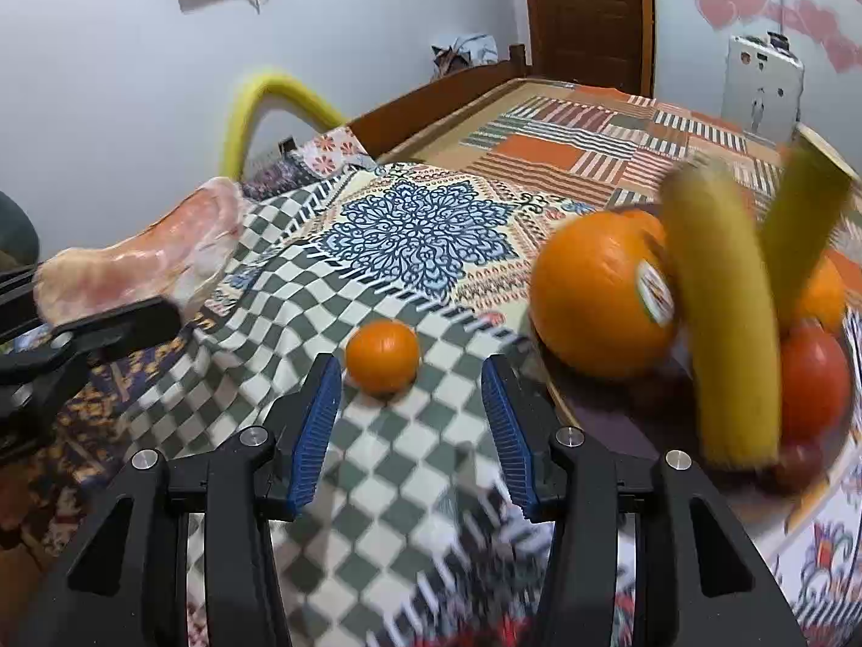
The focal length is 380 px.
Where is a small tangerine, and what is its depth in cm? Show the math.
Pixel: (383, 348)
Edge pixels: (345, 346), (418, 370)
Apparent span = √((418 − 345)² + (370 − 346)²) = 77 px
Physical span ≈ 3.3 cm
Distance = focal length × physical span ÷ apparent span = 380 × 3.3 ÷ 77 = 16.3 cm
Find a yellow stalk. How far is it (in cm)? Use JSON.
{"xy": [725, 321], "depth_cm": 8.6}
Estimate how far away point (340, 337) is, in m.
0.198
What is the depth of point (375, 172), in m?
0.350
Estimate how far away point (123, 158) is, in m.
0.830
